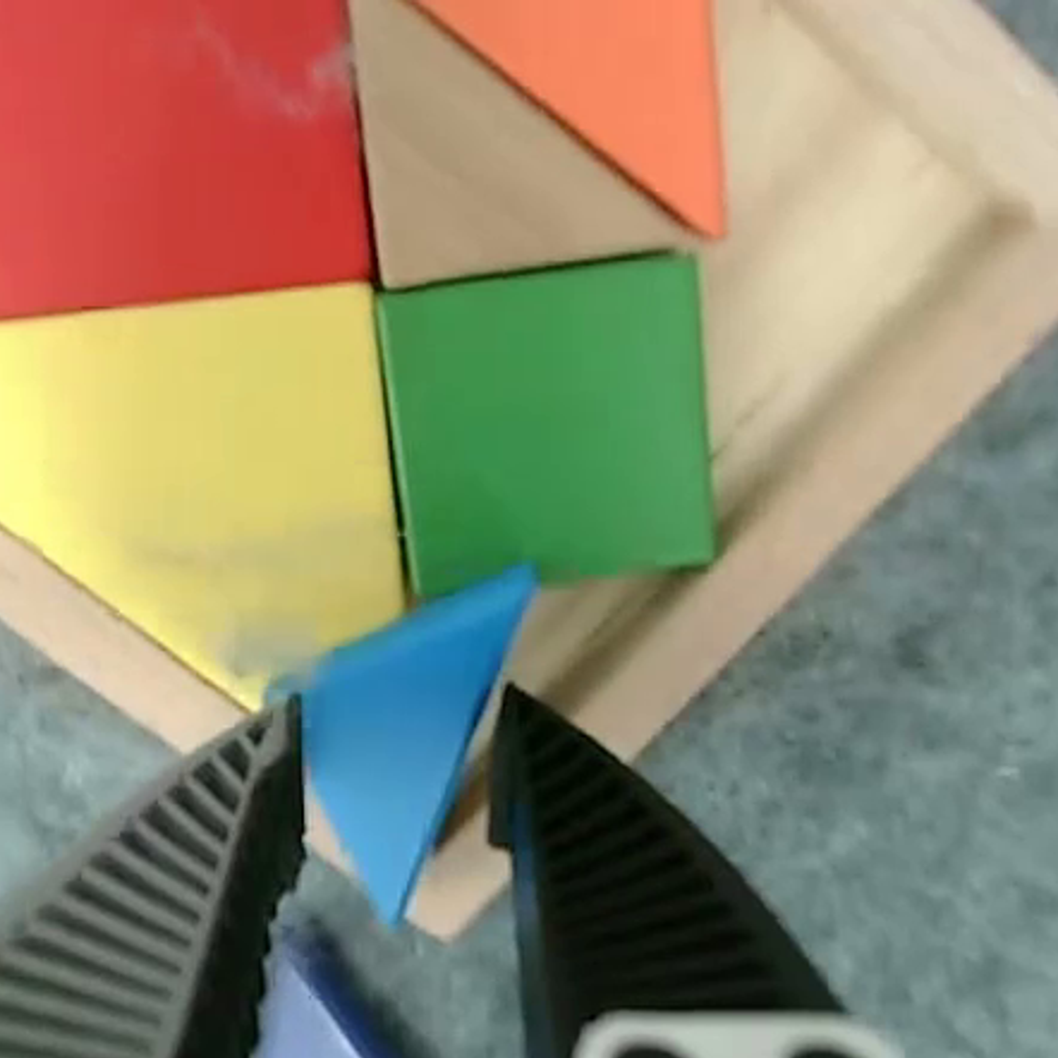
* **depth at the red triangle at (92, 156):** 11.7 cm
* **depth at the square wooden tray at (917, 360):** 12.6 cm
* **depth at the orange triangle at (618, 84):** 11.3 cm
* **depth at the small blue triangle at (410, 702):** 12.1 cm
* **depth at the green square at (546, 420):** 12.3 cm
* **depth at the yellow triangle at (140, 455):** 12.6 cm
